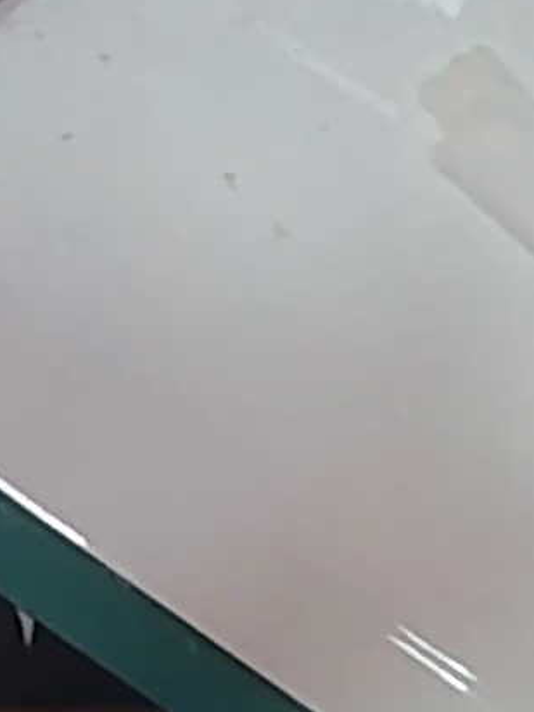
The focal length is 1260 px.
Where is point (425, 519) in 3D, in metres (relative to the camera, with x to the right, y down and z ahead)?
(0.048, 0.050, 0.380)

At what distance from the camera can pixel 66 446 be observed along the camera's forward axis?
1.292 ft

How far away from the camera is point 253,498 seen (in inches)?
15.27

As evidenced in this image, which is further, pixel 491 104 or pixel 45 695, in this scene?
pixel 45 695

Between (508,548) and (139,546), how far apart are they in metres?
0.113

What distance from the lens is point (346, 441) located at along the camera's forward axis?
1.280ft

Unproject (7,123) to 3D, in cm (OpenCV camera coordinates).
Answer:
(-8.4, -7.5, 41.4)

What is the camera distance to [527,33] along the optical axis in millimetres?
411

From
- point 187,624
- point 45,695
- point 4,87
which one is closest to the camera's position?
point 187,624

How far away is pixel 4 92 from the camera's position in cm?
41.7

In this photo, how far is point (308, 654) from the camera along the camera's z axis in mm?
375

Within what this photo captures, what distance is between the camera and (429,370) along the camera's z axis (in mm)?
391

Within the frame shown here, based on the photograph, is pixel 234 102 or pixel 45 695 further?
pixel 45 695

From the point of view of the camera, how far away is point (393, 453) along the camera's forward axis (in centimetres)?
38.7

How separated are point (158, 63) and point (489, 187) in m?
0.115

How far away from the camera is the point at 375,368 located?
394mm

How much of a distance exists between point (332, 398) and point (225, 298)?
0.048 metres

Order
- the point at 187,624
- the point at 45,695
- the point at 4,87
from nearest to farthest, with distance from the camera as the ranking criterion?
1. the point at 187,624
2. the point at 4,87
3. the point at 45,695

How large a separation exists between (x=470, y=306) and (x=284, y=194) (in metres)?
0.070

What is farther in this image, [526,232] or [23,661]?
[23,661]

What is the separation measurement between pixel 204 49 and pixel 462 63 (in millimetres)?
84

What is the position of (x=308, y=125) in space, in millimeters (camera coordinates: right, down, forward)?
(14, -75, 409)

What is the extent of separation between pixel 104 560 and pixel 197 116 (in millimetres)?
145
